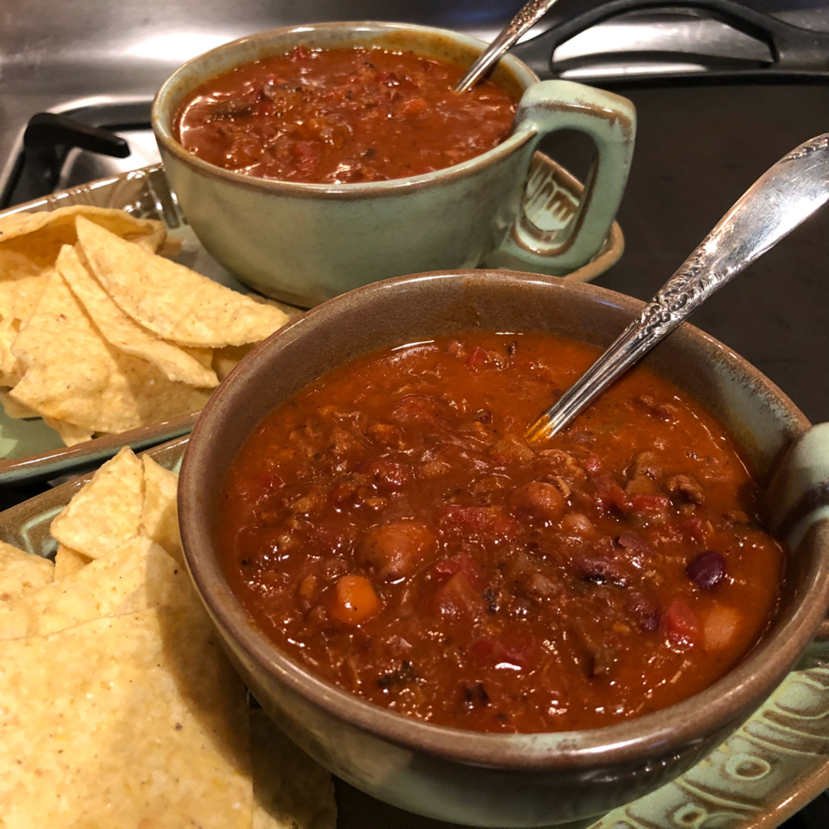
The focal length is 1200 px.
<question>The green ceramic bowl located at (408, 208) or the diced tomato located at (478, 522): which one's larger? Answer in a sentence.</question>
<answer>The bigger of the two, the green ceramic bowl located at (408, 208) or the diced tomato located at (478, 522), is the green ceramic bowl.</answer>
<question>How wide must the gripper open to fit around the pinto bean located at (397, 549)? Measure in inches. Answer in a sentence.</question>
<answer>Measured across, the pinto bean located at (397, 549) comes to 0.4 inches.</answer>
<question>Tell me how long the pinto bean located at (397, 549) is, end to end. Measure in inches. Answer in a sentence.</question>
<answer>Judging from the image, the pinto bean located at (397, 549) is about 0.6 inches long.</answer>
